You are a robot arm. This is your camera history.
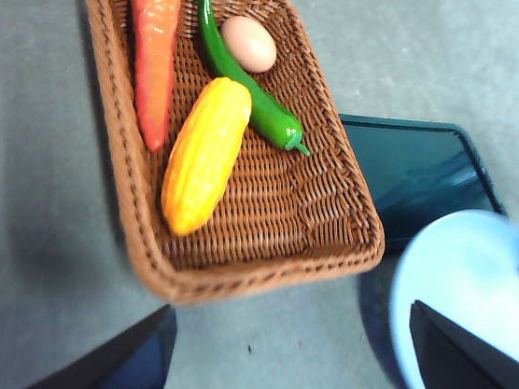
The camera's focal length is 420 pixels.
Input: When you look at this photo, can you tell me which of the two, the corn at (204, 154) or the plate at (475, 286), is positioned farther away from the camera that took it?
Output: plate
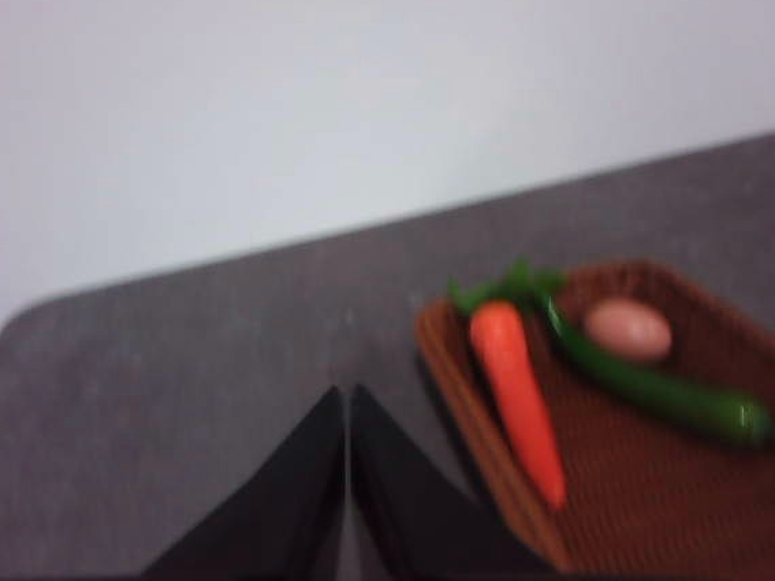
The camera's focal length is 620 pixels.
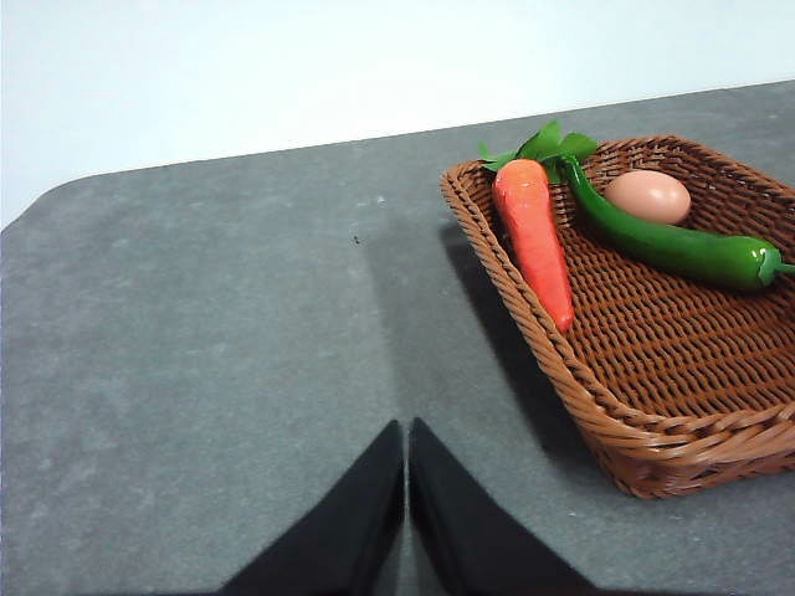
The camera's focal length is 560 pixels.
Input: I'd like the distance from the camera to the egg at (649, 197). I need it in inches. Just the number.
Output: 15.5
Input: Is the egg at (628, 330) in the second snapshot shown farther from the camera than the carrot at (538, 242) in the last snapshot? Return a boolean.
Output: true
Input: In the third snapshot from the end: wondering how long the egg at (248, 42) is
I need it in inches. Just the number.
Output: 2.3
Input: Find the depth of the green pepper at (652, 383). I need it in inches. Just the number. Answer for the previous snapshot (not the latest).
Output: 15.3
